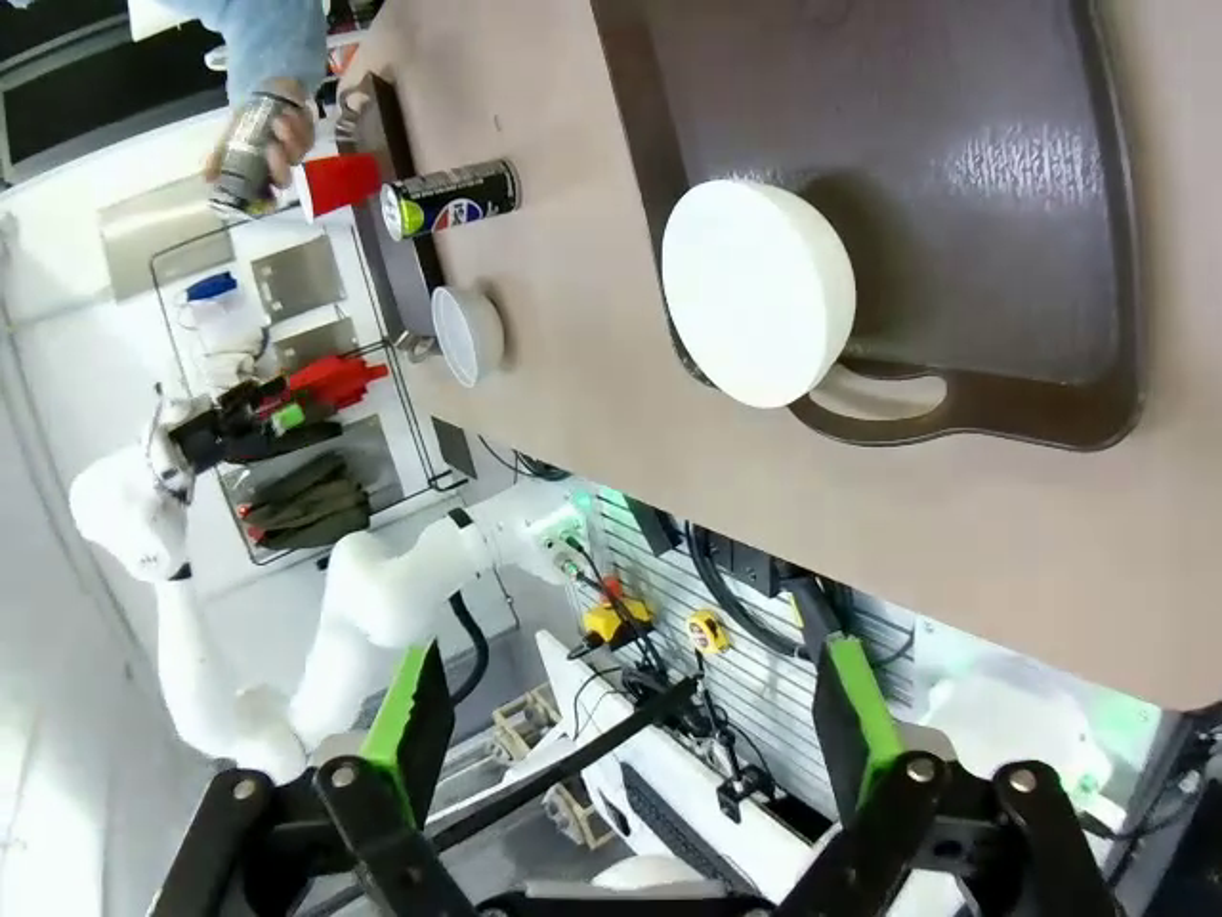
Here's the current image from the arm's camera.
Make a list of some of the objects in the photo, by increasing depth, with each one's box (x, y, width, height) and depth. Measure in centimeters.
dark brown tray: [594, 0, 550, 449]; 24.1 cm
white bowl: [663, 180, 192, 229]; 30.2 cm
black Pepsi can: [382, 160, 139, 81]; 52.8 cm
white bowl: [432, 287, 72, 101]; 68.9 cm
red plastic cup: [292, 153, 92, 69]; 83.8 cm
yellow tape measure: [687, 609, 42, 46]; 86.8 cm
dark brown tray: [336, 75, 109, 265]; 93.4 cm

